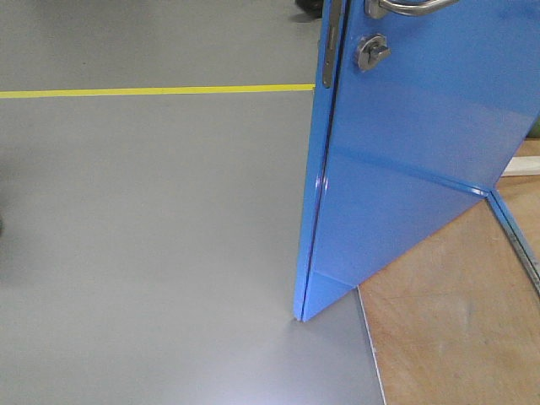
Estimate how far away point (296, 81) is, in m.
2.209
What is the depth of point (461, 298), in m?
1.374
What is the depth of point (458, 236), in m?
1.535
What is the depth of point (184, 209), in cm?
164.8
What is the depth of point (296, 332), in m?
1.334
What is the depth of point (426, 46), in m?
0.719
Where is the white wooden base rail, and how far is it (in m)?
(518, 165), 1.698 m
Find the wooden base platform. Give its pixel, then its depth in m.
(456, 321), 1.321 m
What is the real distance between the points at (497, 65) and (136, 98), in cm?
167.5
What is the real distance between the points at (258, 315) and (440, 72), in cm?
91.7
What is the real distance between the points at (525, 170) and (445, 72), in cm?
112.6
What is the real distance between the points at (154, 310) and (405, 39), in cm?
112.7
